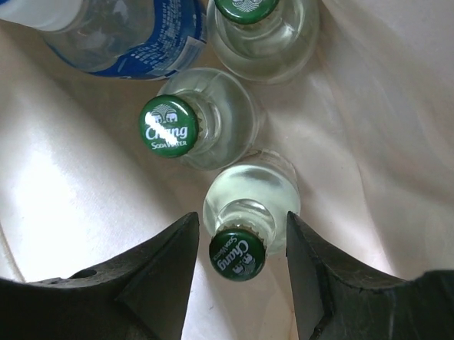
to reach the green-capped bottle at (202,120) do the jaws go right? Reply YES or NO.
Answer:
NO
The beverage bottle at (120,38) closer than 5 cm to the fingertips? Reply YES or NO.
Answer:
NO
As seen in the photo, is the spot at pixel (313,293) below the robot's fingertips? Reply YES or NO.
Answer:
YES
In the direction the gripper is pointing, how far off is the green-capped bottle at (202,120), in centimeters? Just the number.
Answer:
2.6
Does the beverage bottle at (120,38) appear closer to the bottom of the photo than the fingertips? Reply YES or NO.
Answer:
NO
